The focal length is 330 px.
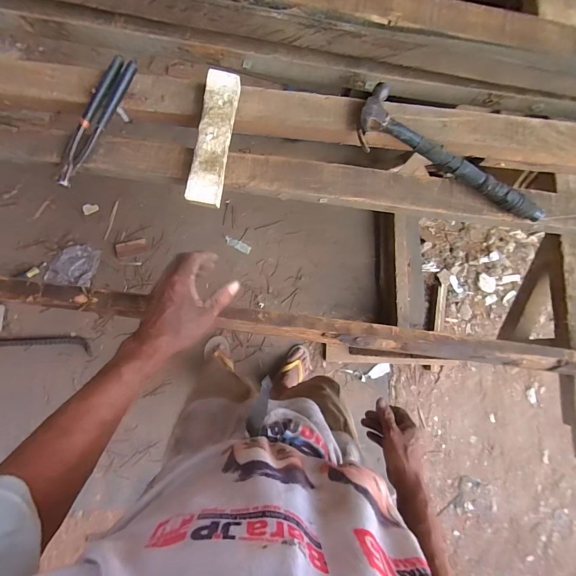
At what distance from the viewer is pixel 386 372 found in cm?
132.7

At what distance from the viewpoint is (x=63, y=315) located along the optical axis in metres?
1.191

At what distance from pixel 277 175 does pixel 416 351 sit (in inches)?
13.74

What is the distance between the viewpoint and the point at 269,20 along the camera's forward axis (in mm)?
485

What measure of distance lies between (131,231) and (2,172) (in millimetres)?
467

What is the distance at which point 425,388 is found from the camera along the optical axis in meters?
1.354

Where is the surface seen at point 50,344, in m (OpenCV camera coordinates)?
(-0.870, 0.207, 1.194)

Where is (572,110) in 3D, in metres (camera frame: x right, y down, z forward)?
(0.508, -0.317, 0.581)

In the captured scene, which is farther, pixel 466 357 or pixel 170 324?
pixel 466 357

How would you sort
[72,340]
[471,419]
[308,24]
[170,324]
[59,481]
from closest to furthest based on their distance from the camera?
1. [59,481]
2. [170,324]
3. [308,24]
4. [72,340]
5. [471,419]

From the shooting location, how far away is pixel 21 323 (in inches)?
46.85

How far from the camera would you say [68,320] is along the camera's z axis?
1195 mm

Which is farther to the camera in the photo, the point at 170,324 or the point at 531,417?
the point at 531,417

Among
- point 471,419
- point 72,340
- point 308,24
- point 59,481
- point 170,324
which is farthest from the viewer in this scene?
point 471,419

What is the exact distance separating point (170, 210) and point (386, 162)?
850mm

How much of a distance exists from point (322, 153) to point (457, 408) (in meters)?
1.188

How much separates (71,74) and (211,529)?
627 mm

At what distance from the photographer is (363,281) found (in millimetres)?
1318

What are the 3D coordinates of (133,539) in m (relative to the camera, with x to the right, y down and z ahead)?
(-0.100, 0.163, 0.211)

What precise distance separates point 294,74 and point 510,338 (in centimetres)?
69.2

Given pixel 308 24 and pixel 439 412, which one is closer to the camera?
pixel 308 24

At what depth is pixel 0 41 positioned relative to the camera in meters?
1.226

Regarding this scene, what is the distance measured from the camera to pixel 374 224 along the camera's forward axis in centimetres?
135.6
